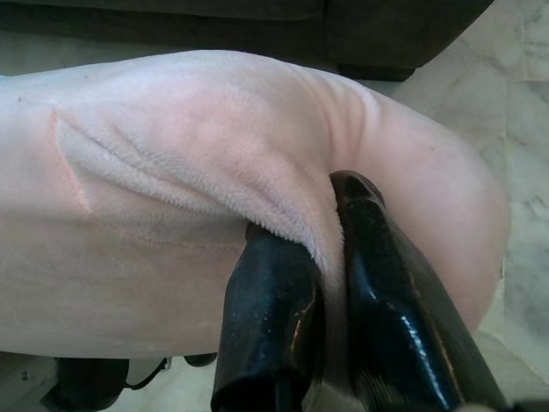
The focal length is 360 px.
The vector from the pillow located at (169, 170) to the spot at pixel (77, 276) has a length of 0.054 m.
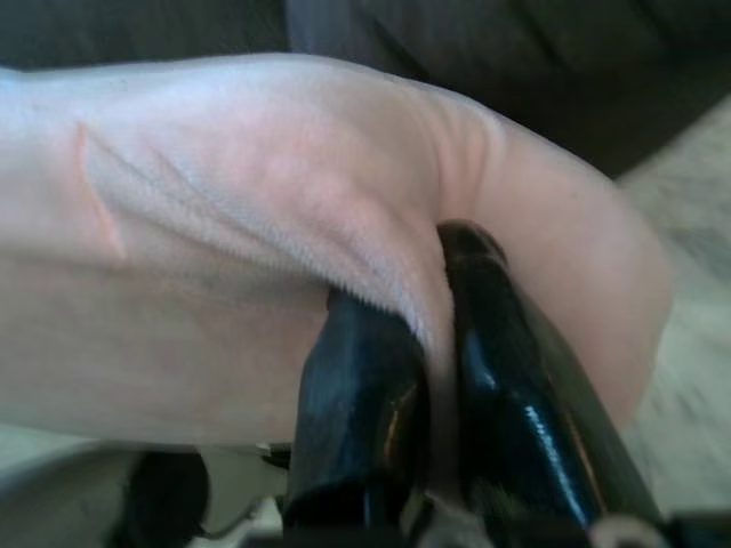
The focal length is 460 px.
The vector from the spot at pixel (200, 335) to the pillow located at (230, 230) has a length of 0.032 m.
